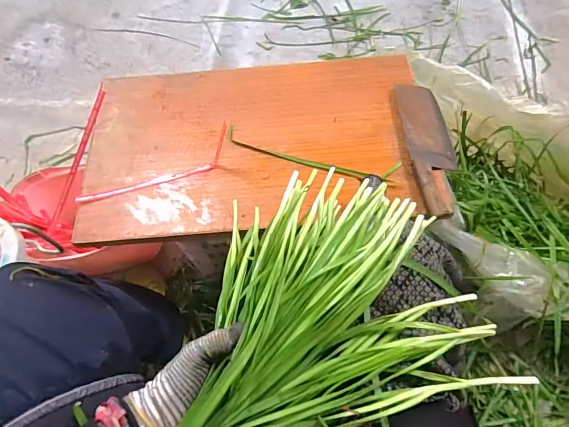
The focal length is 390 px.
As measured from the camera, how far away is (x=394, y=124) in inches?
27.62

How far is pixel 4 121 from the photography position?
1.144 m

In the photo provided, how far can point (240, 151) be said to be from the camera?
26.79 inches

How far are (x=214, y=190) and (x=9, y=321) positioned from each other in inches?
13.37

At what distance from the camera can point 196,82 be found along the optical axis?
30.28 inches

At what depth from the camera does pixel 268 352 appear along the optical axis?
342mm

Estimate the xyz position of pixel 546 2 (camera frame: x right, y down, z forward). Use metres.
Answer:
(0.950, -0.765, 1.408)

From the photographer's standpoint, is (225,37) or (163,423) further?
(225,37)

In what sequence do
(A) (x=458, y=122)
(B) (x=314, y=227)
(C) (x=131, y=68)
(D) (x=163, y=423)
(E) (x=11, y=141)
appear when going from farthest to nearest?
(C) (x=131, y=68) → (E) (x=11, y=141) → (A) (x=458, y=122) → (B) (x=314, y=227) → (D) (x=163, y=423)

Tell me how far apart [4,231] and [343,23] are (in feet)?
3.853

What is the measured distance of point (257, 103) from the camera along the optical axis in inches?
29.41

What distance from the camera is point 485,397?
0.763 metres

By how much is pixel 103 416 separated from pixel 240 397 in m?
0.117

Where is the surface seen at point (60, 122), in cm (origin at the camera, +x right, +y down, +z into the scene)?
(-66.5, -27.0, 115.2)

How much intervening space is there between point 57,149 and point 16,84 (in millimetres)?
317

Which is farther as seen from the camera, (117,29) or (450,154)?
(117,29)

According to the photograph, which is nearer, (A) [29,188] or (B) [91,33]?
(A) [29,188]

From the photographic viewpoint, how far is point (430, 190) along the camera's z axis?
61.4 cm

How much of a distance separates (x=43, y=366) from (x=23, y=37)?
1.354 meters

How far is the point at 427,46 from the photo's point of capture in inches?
50.10

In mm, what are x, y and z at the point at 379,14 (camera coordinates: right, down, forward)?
(326, -684, 1333)

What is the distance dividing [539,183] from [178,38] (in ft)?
3.768

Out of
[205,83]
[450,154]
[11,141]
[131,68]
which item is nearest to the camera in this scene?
[450,154]
